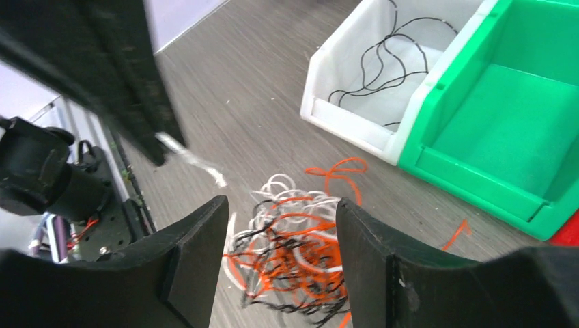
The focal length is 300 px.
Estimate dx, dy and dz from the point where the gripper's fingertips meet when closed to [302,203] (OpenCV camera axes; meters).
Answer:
(0.021, 0.020, 0.165)

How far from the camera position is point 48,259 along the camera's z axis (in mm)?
392

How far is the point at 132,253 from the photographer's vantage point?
2.97 inches

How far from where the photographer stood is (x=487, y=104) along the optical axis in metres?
0.30

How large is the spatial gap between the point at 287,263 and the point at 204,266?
18.6cm

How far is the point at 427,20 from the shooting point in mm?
327

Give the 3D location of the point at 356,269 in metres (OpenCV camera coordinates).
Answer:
(0.025, 0.036, 0.105)

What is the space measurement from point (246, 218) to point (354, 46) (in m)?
0.23

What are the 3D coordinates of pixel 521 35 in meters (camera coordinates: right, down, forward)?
(0.223, -0.125, 0.277)

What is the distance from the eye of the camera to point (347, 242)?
0.391ft

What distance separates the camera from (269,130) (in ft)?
1.24

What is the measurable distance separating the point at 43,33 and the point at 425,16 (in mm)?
361

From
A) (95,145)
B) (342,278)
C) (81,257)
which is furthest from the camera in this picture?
(95,145)

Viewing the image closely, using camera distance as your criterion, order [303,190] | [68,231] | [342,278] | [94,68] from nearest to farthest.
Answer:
[94,68] < [342,278] < [303,190] < [68,231]

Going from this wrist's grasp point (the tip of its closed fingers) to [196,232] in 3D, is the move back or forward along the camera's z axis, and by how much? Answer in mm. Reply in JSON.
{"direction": "back", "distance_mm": 52}

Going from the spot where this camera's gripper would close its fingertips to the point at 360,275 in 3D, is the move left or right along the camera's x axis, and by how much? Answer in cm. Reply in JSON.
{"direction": "right", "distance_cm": 2.8}

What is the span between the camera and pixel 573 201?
19.5cm

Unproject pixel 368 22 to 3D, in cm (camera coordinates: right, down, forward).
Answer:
(9.2, -16.2, 32.6)

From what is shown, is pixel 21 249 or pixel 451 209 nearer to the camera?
pixel 451 209

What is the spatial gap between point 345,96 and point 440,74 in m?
0.13

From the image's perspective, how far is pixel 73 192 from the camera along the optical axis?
34.8cm

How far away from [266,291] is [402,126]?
19.9 cm

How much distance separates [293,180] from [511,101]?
0.24 metres

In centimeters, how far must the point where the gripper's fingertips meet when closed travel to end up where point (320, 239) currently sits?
14.2

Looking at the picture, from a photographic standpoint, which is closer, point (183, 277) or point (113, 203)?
point (183, 277)

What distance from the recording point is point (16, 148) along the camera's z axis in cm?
28.5

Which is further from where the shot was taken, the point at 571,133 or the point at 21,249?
the point at 21,249
